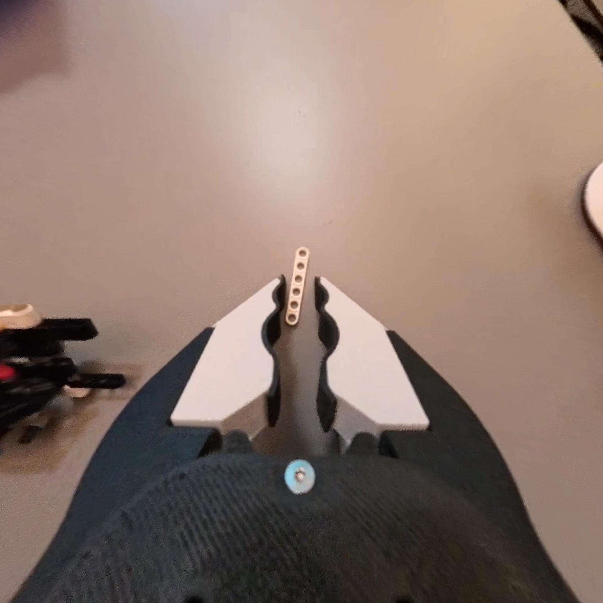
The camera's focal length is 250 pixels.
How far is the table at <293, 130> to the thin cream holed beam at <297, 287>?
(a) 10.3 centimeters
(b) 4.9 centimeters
(a)
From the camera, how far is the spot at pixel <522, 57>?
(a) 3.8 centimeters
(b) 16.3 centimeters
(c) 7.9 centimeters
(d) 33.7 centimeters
(b)
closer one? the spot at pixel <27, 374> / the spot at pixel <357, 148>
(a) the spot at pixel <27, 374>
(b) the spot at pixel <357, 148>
(a)
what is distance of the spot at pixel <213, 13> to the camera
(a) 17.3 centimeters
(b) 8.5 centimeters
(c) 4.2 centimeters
(a)
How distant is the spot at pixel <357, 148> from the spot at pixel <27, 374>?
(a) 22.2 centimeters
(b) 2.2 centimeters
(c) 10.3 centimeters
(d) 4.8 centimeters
(a)
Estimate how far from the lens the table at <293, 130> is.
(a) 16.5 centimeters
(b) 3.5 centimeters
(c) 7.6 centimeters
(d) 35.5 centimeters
(a)
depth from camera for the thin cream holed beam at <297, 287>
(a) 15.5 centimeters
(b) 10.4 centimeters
(a)
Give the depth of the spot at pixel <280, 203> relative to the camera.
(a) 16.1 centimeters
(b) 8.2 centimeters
(a)
